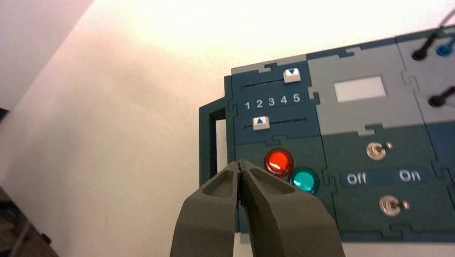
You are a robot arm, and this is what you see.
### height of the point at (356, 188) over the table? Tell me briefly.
It's 0.084 m up.

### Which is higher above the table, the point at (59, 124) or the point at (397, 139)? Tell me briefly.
It's the point at (397, 139).

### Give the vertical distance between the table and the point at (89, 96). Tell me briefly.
It's 0.000 m up.

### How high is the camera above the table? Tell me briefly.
It's 0.345 m up.

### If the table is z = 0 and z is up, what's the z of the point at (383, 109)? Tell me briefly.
Its height is 0.085 m.

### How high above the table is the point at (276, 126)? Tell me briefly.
It's 0.085 m up.

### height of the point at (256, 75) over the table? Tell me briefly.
It's 0.086 m up.

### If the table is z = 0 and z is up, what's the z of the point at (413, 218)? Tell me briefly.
Its height is 0.084 m.

